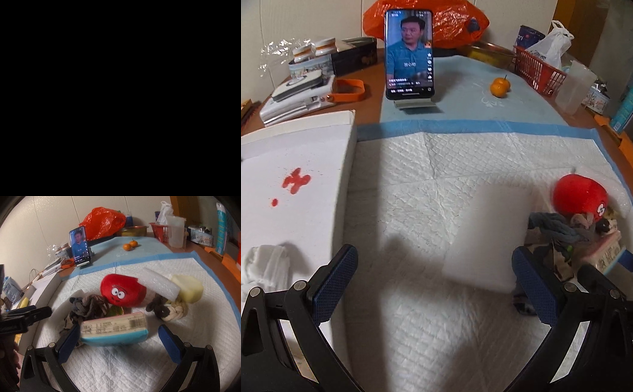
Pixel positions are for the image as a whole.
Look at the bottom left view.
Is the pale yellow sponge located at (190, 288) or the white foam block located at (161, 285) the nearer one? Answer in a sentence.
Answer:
The white foam block is nearer the lens.
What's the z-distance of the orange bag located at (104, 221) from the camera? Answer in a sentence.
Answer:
It's roughly 0.378m from the lens.
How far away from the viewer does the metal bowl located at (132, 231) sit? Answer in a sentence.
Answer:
It's 0.387m away.
